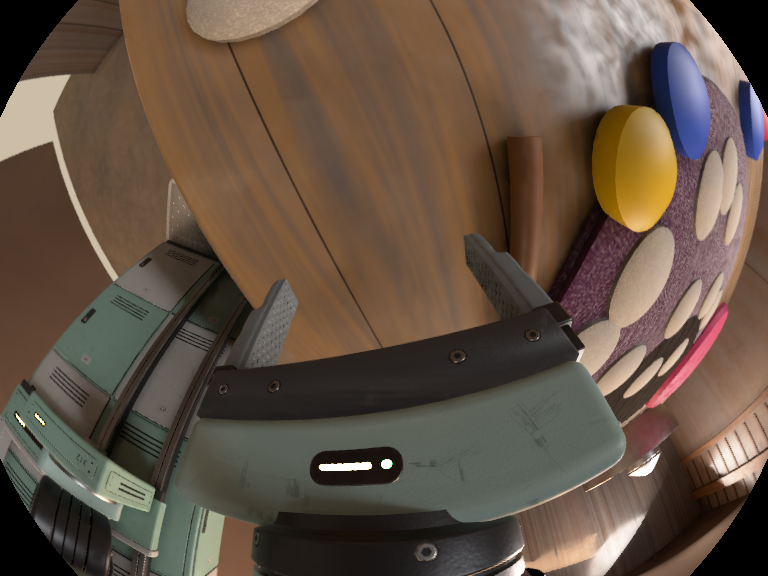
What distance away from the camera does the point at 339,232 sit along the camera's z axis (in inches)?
7.24

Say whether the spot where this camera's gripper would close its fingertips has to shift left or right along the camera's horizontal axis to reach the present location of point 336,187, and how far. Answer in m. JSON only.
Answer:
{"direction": "left", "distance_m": 0.028}

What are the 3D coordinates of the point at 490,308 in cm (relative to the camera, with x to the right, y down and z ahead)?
(10.4, 2.0, 23.1)

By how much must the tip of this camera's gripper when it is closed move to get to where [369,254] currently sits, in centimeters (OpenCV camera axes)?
(-0.6, -1.5, 4.3)

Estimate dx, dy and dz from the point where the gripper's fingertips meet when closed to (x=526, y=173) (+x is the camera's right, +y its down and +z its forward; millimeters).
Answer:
(101, -66, -13)

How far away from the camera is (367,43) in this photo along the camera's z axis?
0.358 ft

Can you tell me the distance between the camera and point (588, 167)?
6.03 inches

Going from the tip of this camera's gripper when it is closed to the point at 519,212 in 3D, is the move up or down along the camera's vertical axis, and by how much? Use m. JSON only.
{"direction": "up", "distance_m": 0.044}

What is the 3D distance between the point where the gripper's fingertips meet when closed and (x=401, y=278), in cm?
5.9

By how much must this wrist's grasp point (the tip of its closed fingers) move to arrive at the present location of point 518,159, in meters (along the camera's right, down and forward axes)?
(0.095, -0.075, -0.014)

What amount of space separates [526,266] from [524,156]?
0.085m

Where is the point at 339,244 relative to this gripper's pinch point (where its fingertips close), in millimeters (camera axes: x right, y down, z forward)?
(-29, -22, 37)

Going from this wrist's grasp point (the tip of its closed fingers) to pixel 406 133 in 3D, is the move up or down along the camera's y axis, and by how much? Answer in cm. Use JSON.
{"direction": "up", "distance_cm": 9.2}

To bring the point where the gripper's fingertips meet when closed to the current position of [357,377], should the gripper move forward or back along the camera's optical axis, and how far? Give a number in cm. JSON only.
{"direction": "back", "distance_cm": 9.2}

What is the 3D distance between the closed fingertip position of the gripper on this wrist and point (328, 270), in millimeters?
63

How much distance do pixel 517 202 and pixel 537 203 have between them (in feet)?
0.049

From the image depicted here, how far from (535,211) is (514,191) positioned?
0.021 meters

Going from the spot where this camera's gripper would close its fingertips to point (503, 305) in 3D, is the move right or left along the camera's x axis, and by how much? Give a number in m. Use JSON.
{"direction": "right", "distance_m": 0.056}

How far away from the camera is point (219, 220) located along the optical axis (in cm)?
17.0

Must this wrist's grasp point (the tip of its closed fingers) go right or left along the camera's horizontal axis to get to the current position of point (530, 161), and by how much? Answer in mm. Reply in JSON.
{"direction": "right", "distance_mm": 102}
